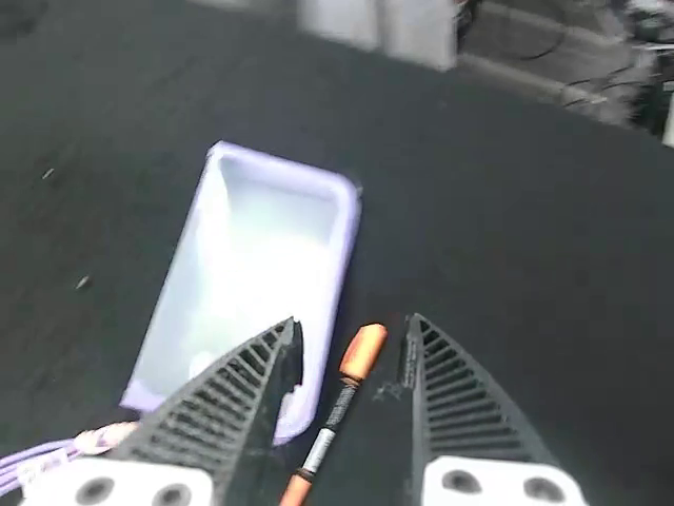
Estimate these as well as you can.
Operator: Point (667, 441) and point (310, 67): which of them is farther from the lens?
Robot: point (310, 67)
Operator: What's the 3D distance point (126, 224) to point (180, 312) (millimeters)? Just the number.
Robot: 89
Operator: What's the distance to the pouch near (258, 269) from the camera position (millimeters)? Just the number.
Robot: 373
